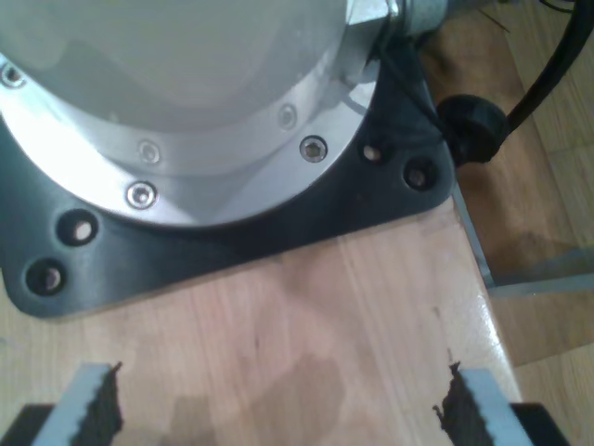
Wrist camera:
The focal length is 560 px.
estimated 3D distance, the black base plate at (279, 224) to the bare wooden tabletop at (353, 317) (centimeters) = 3.9
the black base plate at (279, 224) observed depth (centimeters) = 18.5
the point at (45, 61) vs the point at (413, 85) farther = point at (413, 85)
